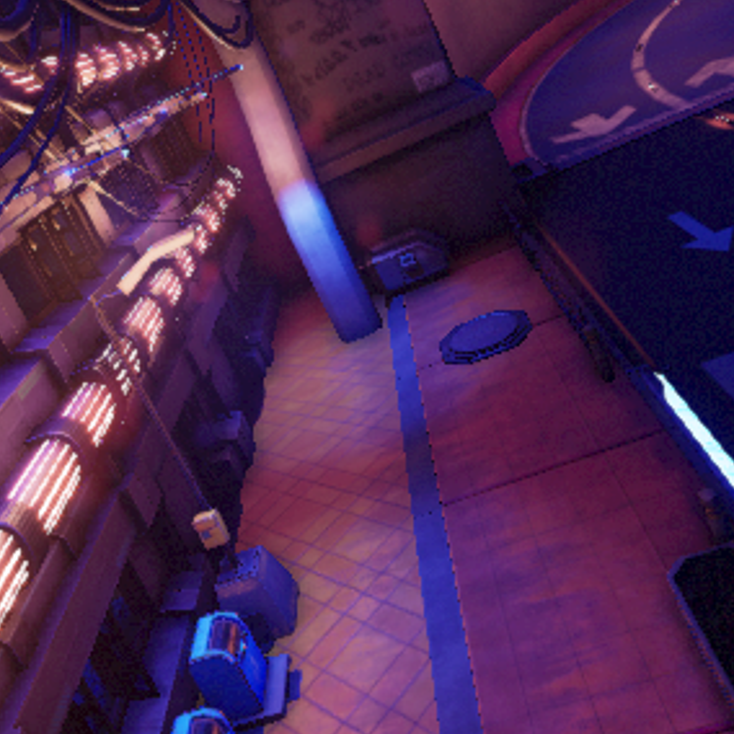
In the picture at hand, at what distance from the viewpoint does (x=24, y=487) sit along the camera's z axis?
9.44 m

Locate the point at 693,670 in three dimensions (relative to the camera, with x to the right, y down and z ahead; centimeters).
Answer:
(341, 312, 1027)

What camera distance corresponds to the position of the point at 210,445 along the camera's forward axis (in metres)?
17.9

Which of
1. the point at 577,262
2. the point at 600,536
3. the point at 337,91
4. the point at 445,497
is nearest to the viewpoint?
the point at 600,536

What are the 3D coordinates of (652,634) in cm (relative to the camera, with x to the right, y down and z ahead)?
(318, 293, 1086)

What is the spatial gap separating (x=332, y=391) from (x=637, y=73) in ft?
75.0

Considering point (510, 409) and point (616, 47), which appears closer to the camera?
point (510, 409)

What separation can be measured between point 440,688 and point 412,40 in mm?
16926

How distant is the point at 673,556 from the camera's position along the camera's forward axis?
38.4 ft

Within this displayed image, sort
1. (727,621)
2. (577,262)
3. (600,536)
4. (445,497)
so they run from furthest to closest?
(577,262)
(445,497)
(600,536)
(727,621)

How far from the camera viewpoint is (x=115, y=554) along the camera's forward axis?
38.6 feet

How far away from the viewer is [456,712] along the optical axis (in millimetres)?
10934

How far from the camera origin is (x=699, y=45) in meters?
34.3

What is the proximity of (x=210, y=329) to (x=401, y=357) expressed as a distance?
449cm

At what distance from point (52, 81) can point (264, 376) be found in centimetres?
1556

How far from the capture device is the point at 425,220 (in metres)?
24.0

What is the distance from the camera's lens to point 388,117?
22987 mm

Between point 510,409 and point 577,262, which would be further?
point 577,262

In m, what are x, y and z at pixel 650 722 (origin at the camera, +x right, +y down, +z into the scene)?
(2.83, 3.55, 9.96)

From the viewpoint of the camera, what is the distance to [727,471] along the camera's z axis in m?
12.7

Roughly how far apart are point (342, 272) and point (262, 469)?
5.68 metres

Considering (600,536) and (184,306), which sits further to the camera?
(184,306)

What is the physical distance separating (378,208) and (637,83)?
15380 millimetres
